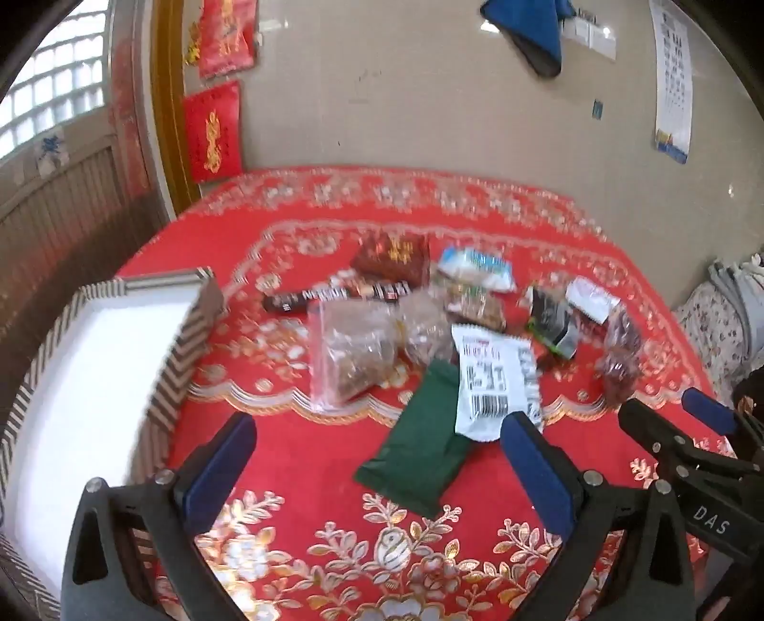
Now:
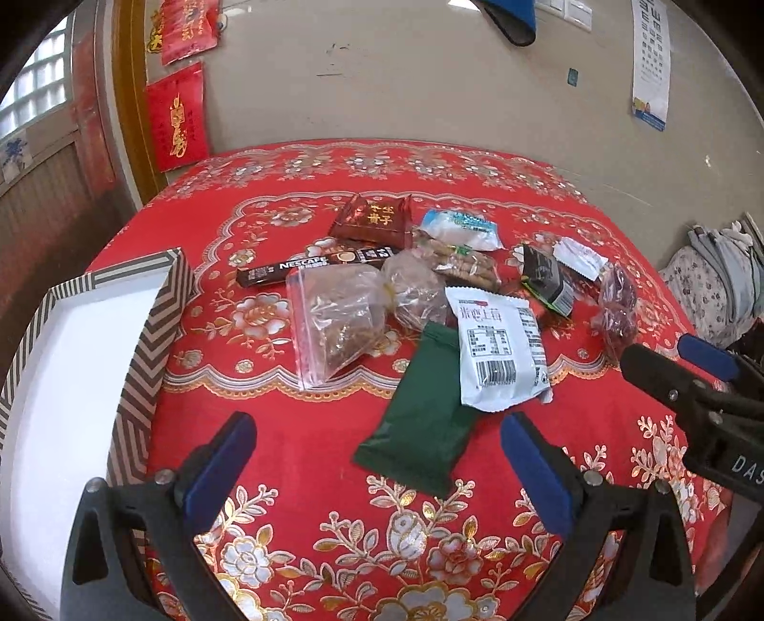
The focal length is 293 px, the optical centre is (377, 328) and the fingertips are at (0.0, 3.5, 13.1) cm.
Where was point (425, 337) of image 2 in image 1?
[430, 373]
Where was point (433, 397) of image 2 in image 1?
[431, 427]
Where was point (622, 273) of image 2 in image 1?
[629, 317]
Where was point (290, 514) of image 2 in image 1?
[290, 520]
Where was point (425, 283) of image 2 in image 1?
[435, 323]
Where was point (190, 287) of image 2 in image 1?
[219, 307]
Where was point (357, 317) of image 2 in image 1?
[368, 352]
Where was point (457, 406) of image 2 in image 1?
[451, 436]
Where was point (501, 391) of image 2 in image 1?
[493, 423]
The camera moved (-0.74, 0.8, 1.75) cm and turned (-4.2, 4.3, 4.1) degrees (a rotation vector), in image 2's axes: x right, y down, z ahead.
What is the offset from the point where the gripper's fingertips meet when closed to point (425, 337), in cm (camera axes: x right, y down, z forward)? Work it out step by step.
Same point in image 1: (430, 373)
Lens distortion: small
Without the rotation = (430, 373) rotated by (4.2, -4.3, -4.1) degrees = (409, 348)
Shift in x = 409 - 425 = -16 px
Pixels from centre = 409 - 377 = 32 px
Depth = (focal length * move right - pixels from centre * move ahead) / shift = (293 * (-0.74) - 32 * 1.75) / (-16) = (-216.82 - 56) / (-16) = -272.82 / (-16) = 17.1 cm
Right of the camera = (x - centre x) * depth / focal length = (425 - 377) * 17.1 / 293 = 2.8 cm
Down from the camera = (y - centre y) * depth / focal length = (337 - 328) * 17.1 / 293 = 0.5 cm
From the fingertips = (right, down, depth) - fingertips = (2.8, 0.5, 17.1) - (0.0, 3.5, 13.1) = (2.8, -3.0, 4.0) cm
Would the fingertips close on that exact spot? no
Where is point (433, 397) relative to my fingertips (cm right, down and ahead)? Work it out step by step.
Same point in image 1: (431, 427)
Lens distortion: small
Without the rotation = (431, 427) rotated by (4.2, -4.3, -4.1) degrees = (414, 399)
Shift in x = 414 - 433 = -19 px
Pixels from centre = 414 - 377 = 37 px
Depth = (focal length * move right - pixels from centre * move ahead) / shift = (293 * (-0.74) - 37 * 1.75) / (-19) = (-216.82 - 64.75) / (-19) = -281.57 / (-19) = 14.8 cm
Right of the camera = (x - centre x) * depth / focal length = (433 - 377) * 14.8 / 293 = 2.8 cm
Down from the camera = (y - centre y) * depth / focal length = (397 - 328) * 14.8 / 293 = 3.5 cm
From the fingertips = (right, down, depth) - fingertips = (2.8, 3.5, 14.8) - (0.0, 3.5, 13.1) = (2.8, 0.0, 1.7) cm
Would the fingertips close on that exact spot? no
